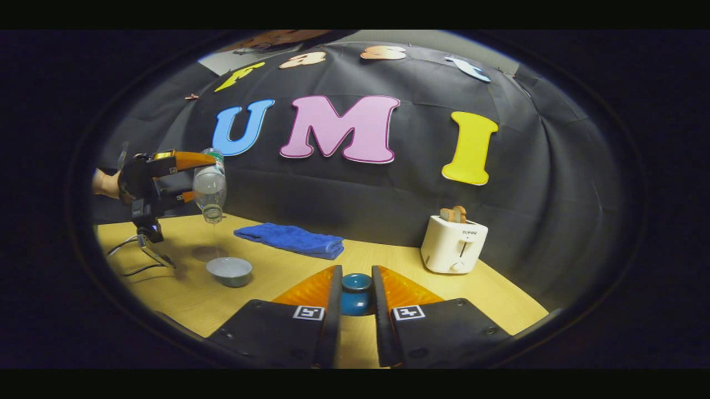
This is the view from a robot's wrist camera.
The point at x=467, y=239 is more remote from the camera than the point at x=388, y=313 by 250 mm.
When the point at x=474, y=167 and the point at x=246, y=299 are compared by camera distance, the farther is the point at x=474, y=167.
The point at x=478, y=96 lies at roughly 454 mm from the camera.
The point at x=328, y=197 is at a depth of 595 mm.
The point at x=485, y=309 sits 203 mm from the camera.
